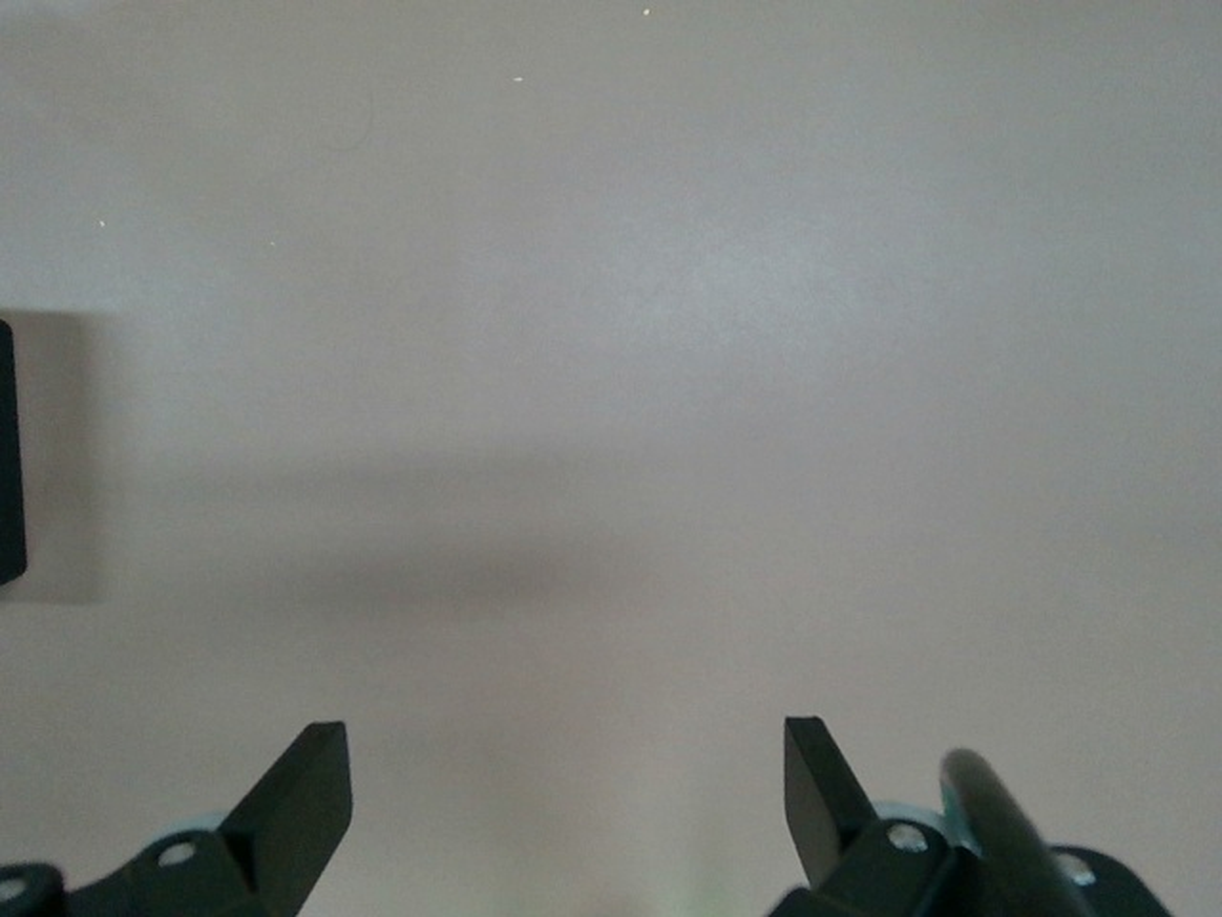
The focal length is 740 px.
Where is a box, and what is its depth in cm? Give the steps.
Pixel: (10, 447)
Edges: (13, 342), (13, 579)
Size in the image = 579 - 342 = 237 px
True size ≈ 20.2 cm
Distance from the camera = focal length · true size / size in the image = 740 · 20.2 / 237 = 63.1 cm
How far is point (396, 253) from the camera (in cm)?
60.5
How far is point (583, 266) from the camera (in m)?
0.606
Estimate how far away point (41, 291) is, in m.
0.609
